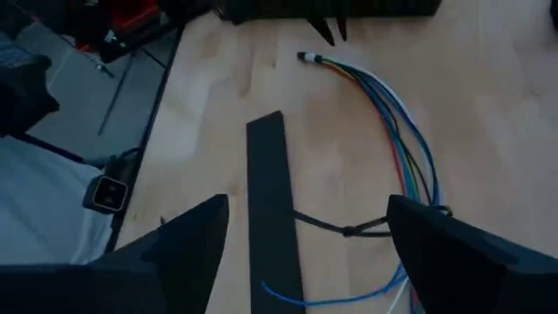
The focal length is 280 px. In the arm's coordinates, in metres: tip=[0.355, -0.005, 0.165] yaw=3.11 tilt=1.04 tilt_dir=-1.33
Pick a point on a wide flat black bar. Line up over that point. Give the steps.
Wide flat black bar: pixel (275, 209)
Where the gripper would land: (379, 287)
Error right in the image ≈ -0.093 m
Error up in the image ≈ 0.084 m
Image right, in the arm's axes = (cos(yaw), sin(yaw)) = (cos(3.11), sin(3.11)) = (-1.000, 0.032)
Image up, in the arm's axes = (-sin(yaw), cos(yaw)) = (-0.032, -1.000)
Move = error right × image right + error up × image up = -0.093 × (-1.000, 0.032) + 0.084 × (-0.032, -1.000) = (0.090, -0.087) m
Goal = tip + move = (0.355, -0.005) + (0.090, -0.087) = (0.445, -0.092) m
Length of the move = √(0.090² + (-0.087)²) = 0.125 m
Lined up before moving (within 0.02 m)? 0.125 ≥ 0.02, so no
